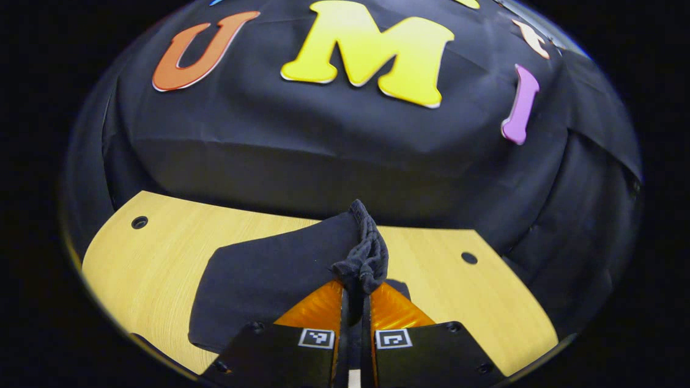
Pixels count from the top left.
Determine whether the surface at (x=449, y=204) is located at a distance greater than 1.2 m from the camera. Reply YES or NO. NO
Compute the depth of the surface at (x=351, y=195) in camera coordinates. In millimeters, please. 462 mm
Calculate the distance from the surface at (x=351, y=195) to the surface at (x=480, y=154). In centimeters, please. 37.2 cm
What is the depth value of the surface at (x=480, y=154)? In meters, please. 0.425 m
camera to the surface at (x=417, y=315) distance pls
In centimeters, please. 7.7 cm
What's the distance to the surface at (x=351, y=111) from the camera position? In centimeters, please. 36.0 cm
